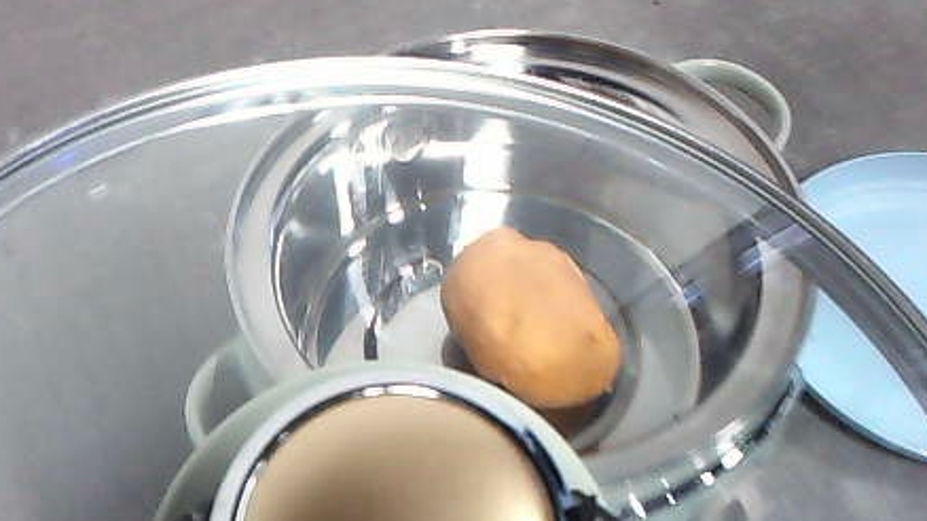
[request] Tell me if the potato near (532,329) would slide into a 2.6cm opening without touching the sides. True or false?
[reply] False.
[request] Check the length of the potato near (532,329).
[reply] 8.7cm.
